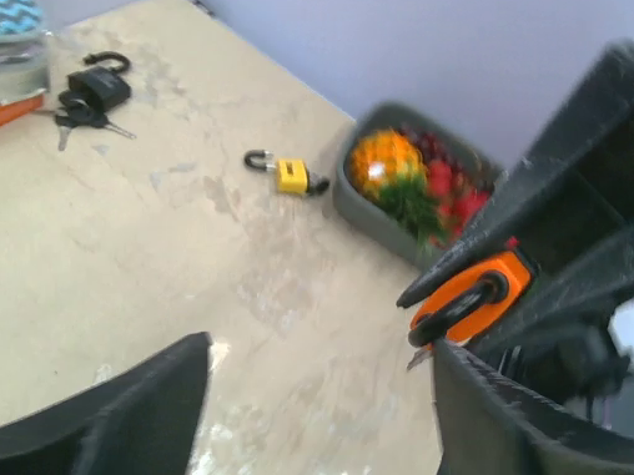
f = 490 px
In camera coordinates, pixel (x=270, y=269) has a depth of 573 millimeters.
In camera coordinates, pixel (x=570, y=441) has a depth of 69 millimeters.
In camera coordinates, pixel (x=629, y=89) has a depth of 161 millimeters.
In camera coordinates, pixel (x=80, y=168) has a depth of 559 millimeters.
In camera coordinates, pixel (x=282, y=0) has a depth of 806 millimeters.
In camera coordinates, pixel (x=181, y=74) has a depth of 713 millimeters.
